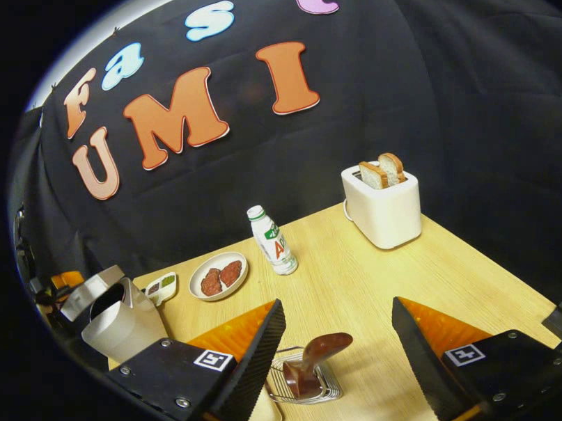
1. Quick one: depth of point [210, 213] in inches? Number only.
33.1
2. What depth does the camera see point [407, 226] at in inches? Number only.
16.9
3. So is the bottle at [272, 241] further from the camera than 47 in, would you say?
No.
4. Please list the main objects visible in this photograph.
Toaster with bread, bottle, plate of brown food, metallic containers, wire rack with brown object, gripper fingers, wall letters
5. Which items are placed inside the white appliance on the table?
Slices of bread
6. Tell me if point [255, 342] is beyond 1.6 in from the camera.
Yes.
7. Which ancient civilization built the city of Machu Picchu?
The Inca civilization
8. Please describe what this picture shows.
A robotic gripper with orange-lined fingers is positioned over a light wooden table holding a white toaster with bread, a white bottle, a dish of brown food and other items, in front of a black curtain decorated with colourful letters.
